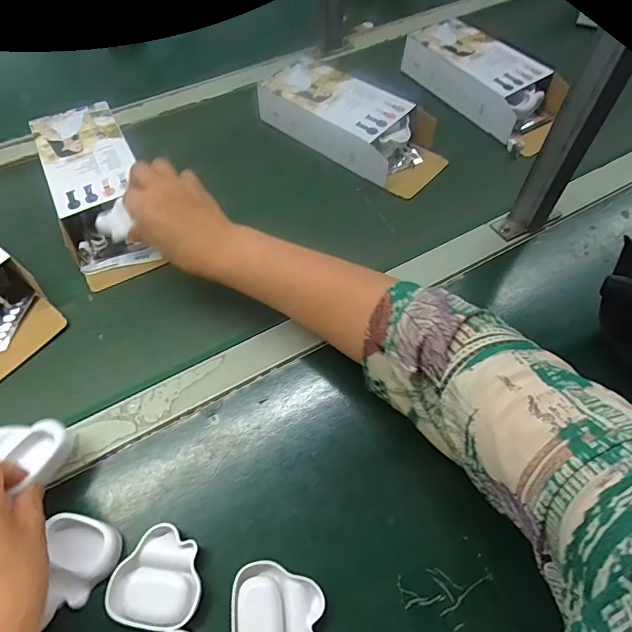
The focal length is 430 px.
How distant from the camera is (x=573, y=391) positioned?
24.8 centimetres

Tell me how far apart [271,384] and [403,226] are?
236 mm

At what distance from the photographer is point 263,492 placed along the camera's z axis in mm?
350

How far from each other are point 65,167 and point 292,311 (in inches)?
12.55

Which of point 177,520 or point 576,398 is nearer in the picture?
point 576,398

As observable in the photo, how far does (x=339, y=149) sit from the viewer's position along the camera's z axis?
52.6 centimetres

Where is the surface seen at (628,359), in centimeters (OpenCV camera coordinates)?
(27.5, 3.8, 38.2)

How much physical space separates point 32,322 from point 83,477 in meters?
0.170

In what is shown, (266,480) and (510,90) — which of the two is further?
(510,90)

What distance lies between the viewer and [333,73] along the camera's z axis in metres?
0.549

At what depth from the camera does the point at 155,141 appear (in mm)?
586

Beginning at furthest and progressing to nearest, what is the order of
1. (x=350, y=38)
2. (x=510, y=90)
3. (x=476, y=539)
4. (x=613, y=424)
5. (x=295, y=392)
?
(x=350, y=38) > (x=510, y=90) > (x=295, y=392) > (x=476, y=539) > (x=613, y=424)

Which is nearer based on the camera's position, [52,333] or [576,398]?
[576,398]

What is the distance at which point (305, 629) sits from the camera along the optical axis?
0.297 metres

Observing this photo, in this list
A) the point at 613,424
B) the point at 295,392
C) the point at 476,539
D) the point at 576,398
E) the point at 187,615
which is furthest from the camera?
the point at 295,392

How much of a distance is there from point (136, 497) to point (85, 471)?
1.96 inches

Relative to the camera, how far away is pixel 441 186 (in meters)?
0.510

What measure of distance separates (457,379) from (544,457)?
0.076 m

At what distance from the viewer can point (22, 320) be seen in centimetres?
42.8

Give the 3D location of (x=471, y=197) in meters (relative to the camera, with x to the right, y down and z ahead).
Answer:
(0.177, -0.135, 0.493)

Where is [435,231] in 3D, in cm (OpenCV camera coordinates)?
(13.4, -9.5, 48.7)

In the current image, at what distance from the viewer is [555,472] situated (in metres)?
0.224

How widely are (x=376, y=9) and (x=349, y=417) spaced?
2.236 ft
